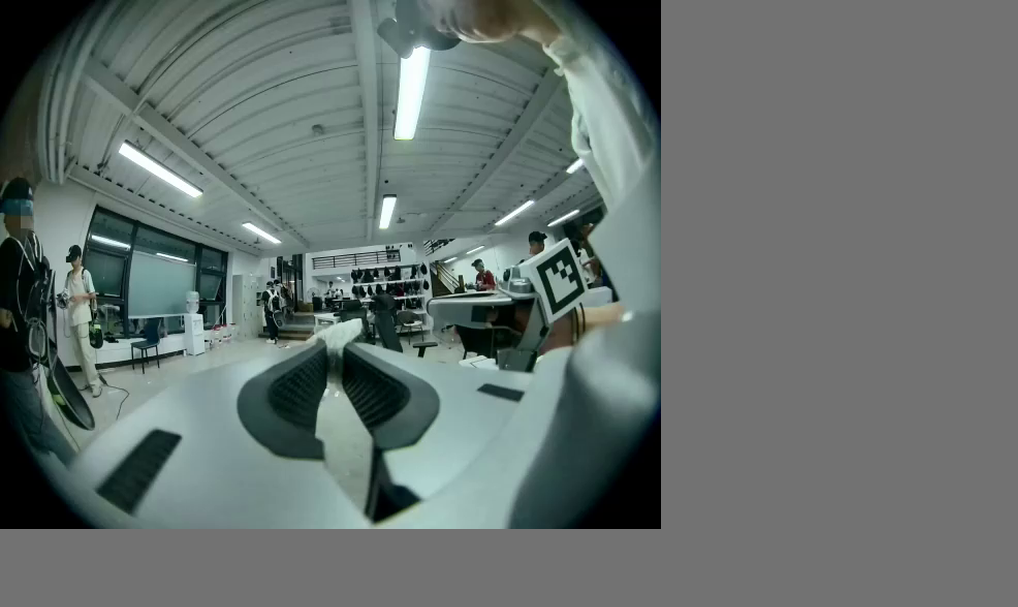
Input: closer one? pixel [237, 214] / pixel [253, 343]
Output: pixel [237, 214]
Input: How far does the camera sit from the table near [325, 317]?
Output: approx. 319 cm
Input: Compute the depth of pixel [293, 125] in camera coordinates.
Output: approx. 125 cm
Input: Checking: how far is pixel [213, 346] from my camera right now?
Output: approx. 277 cm
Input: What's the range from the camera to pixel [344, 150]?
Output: approx. 162 cm
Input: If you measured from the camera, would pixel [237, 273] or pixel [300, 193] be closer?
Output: pixel [300, 193]
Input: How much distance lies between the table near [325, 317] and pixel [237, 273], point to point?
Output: approx. 303 cm
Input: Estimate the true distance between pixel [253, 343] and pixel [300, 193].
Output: approx. 368 cm
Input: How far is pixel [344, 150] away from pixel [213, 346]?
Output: approx. 440 cm
